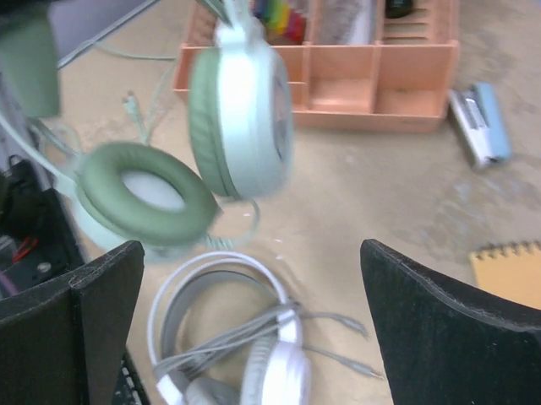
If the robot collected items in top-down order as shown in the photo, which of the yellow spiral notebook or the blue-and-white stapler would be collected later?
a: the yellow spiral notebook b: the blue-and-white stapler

a

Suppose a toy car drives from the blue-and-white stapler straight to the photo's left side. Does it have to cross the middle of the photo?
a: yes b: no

a

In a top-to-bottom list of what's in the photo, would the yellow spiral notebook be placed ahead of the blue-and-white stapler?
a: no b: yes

a

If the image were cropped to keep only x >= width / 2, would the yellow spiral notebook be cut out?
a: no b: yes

a

